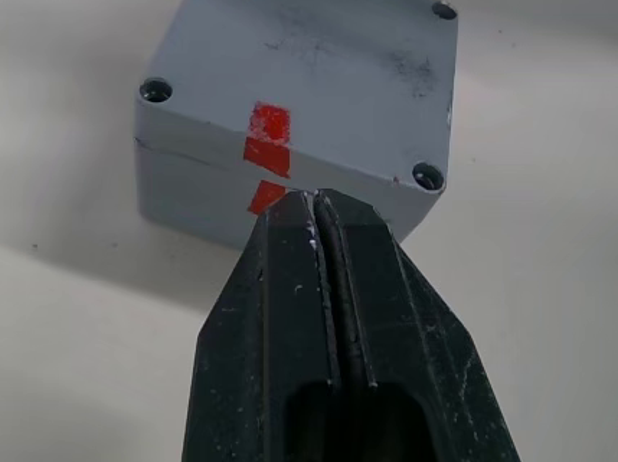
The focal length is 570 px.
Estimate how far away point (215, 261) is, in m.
0.174
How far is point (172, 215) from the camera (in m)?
0.165
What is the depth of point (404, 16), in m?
0.162
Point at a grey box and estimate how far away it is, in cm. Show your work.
Location: (347, 53)
Opposite edges: (150, 65), (447, 158)
Size in pixels = √((447 - 150)² + (158 - 65)²) = 311 px
Physical size ≈ 7.5 cm
Depth = focal length × physical size / size in pixels = 570 × 7.5 / 311 = 13.7 cm
